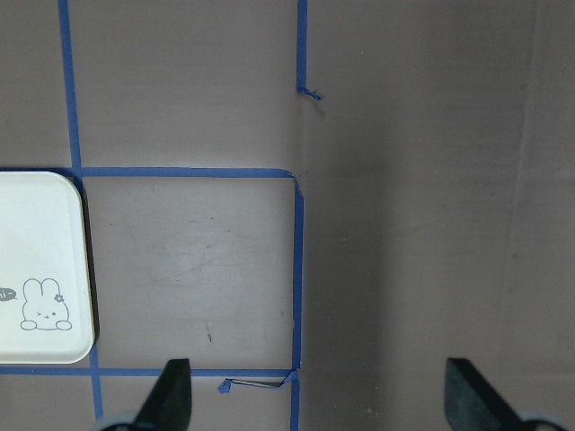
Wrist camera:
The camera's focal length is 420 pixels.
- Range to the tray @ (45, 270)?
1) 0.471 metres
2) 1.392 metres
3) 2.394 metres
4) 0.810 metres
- 1
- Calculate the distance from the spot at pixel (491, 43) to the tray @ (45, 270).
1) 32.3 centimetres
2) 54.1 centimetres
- 2
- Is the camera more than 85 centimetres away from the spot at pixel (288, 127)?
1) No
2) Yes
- 1
